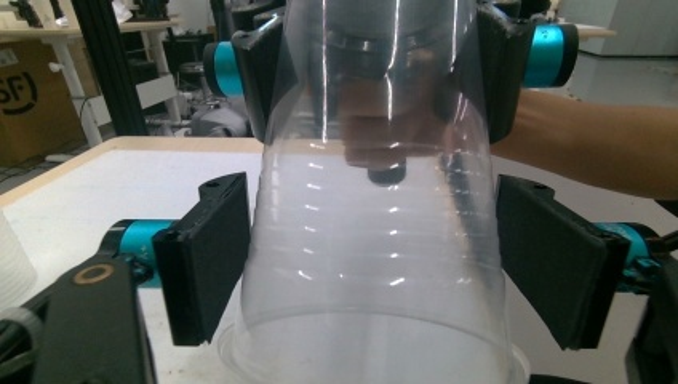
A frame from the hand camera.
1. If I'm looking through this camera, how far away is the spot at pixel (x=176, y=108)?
8.5 ft
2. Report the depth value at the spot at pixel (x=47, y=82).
6.5 ft
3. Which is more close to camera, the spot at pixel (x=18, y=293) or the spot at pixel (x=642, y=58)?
the spot at pixel (x=18, y=293)
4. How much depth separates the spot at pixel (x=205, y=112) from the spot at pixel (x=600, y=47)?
6.0 ft
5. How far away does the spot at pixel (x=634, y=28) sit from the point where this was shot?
12.9 ft
